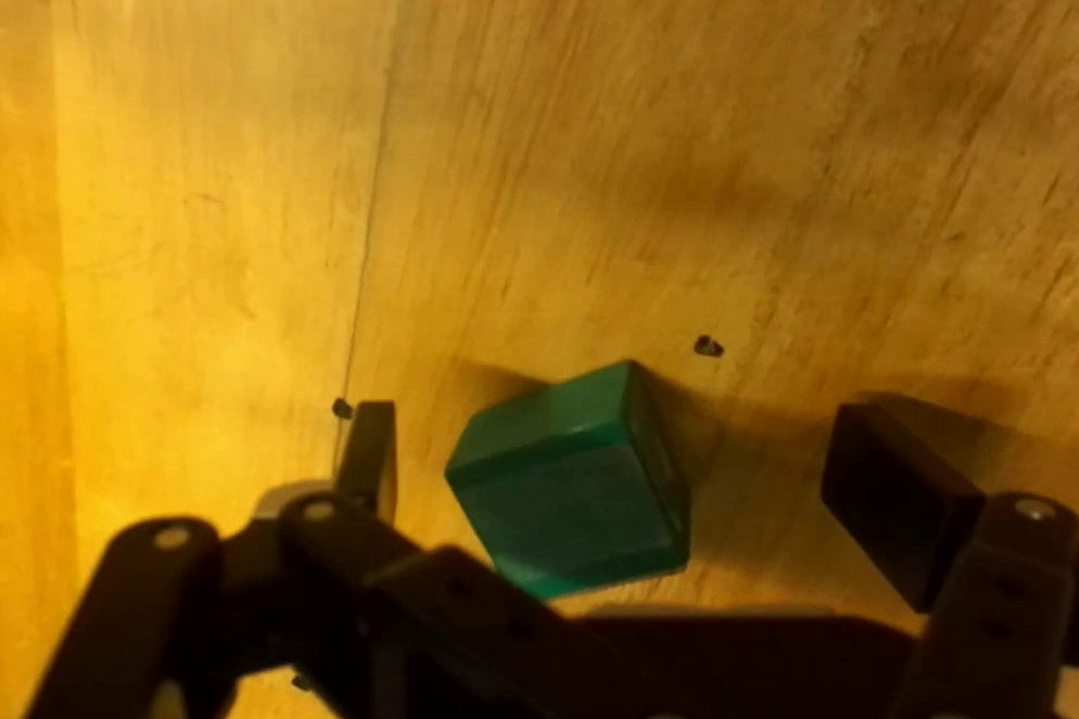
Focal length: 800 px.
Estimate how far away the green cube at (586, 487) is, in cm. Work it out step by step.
Real size ≈ 4.4 cm
Edges: (473, 526), (672, 458)
Size in the image = √((672 - 473)² + (526 - 458)²) = 210 px
Distance from the camera = focal length · real size / size in the image = 800 · 4.4 / 210 = 16.8 cm
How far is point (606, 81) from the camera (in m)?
0.15
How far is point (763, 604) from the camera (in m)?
0.19
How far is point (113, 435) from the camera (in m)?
0.23
